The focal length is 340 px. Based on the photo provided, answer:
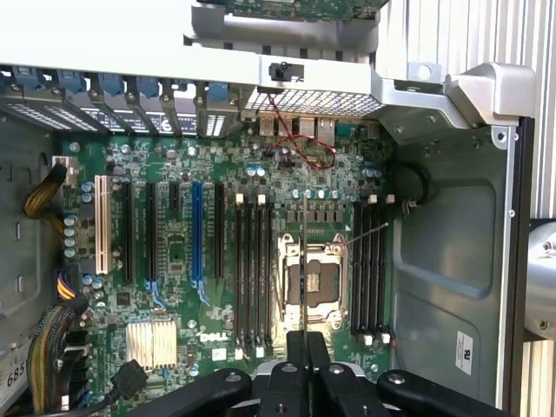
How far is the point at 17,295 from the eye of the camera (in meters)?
0.241

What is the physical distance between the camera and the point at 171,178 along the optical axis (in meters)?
0.319

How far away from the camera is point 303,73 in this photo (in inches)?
7.37

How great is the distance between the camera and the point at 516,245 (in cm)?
22.6

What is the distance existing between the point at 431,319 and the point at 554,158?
0.311m

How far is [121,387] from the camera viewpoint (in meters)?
0.265

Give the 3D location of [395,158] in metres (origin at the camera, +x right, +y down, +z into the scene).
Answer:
(0.127, -0.058, 0.367)

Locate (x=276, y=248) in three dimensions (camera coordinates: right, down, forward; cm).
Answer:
(-0.1, 3.5, 34.3)

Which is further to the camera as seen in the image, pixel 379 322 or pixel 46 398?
pixel 379 322

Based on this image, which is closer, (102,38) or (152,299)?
(102,38)

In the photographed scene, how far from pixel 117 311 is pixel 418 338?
0.942 ft

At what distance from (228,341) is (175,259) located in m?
0.098

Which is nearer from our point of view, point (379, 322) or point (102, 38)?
point (102, 38)

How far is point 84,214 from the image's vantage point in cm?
30.1

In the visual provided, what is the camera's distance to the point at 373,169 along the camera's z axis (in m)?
0.359

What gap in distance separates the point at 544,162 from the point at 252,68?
0.446 meters

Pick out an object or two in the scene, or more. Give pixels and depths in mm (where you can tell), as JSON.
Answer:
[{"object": "CPU socket", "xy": [314, 282], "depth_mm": 353}, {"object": "ram", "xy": [309, 261]}]

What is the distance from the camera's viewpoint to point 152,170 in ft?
1.035
